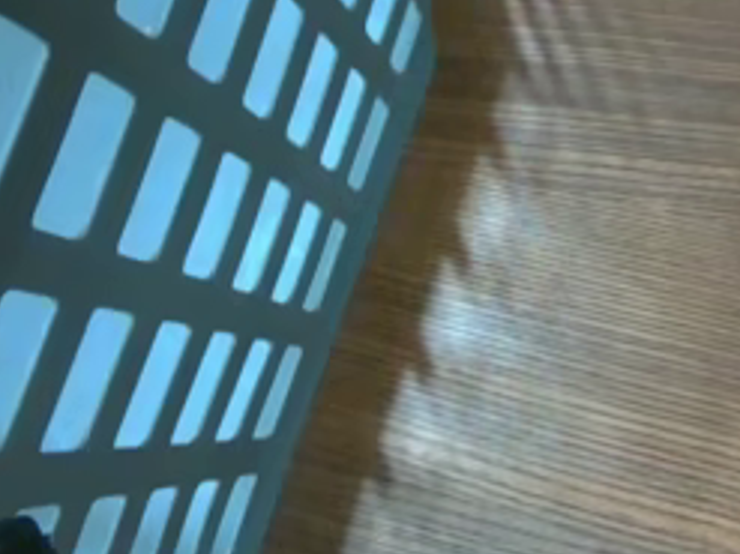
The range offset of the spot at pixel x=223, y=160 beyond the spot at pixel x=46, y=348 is 0.050 m.
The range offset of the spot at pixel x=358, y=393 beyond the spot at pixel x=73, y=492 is 0.113 m.
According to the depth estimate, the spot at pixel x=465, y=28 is 0.339 m from the camera.
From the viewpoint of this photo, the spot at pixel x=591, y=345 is 0.299 m away.
